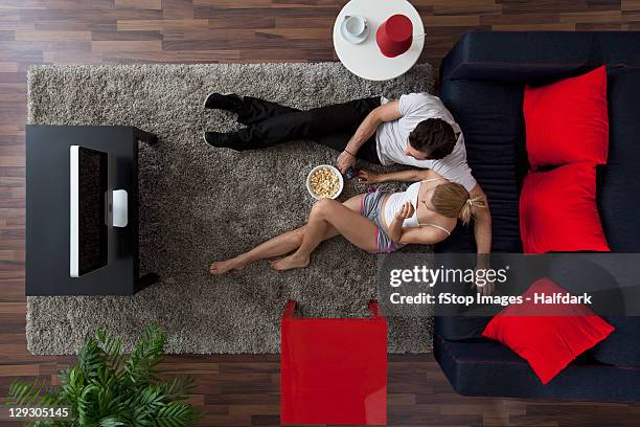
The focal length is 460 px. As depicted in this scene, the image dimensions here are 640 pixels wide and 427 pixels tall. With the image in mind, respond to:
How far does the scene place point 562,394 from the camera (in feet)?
7.12

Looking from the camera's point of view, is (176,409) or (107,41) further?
(107,41)

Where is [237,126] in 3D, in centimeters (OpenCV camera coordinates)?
(-49, -53, 275)

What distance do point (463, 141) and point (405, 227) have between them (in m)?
0.53

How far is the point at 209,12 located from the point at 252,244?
57.1 inches

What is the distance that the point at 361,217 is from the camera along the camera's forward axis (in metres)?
2.49

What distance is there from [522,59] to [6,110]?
9.79 ft

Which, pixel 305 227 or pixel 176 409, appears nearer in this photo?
pixel 176 409

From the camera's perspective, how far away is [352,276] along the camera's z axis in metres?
2.74

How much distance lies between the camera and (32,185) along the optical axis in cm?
224

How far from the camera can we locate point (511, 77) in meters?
2.37

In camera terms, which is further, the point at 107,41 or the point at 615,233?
the point at 107,41

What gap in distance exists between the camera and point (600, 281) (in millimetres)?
2248

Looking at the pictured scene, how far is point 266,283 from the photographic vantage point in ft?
9.00

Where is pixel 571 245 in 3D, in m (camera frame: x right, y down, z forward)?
(1.23, 0.16, 2.23)

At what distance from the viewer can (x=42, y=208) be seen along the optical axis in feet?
7.34

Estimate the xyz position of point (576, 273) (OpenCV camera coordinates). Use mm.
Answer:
(1291, 302, 2297)

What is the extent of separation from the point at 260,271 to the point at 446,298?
1.08 meters

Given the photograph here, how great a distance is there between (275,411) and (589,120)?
2.38 meters

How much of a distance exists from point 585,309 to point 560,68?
1197 mm

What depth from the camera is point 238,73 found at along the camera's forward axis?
2.74 meters
